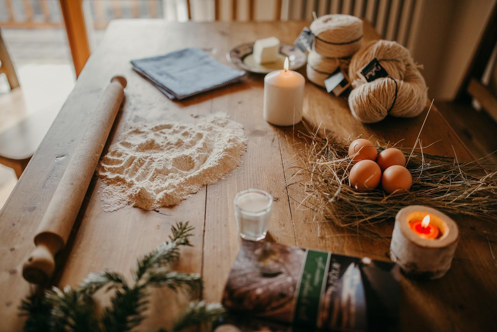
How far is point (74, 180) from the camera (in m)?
0.709
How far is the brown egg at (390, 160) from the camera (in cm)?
79.0
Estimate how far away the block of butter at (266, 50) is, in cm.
134.5
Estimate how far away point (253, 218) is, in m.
0.684
